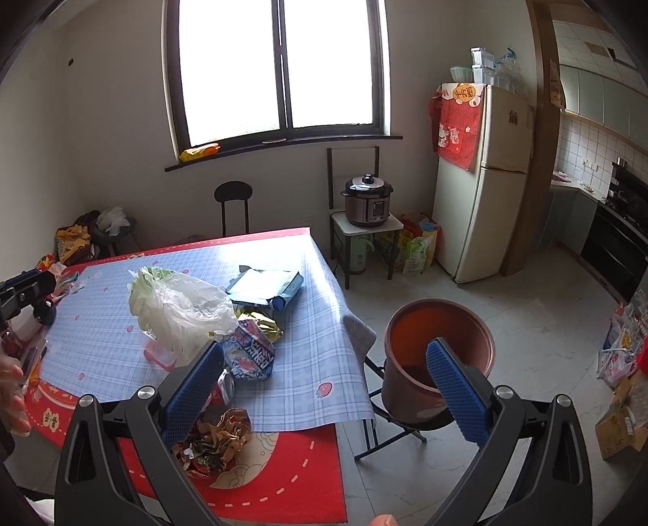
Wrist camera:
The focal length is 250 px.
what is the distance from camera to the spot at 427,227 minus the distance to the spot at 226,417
about 5 feet

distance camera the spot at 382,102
about 5 feet

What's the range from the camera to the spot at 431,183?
about 6 feet

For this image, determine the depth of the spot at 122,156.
about 4 feet

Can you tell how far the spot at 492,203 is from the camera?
about 4 feet

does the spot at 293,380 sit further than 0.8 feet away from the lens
yes

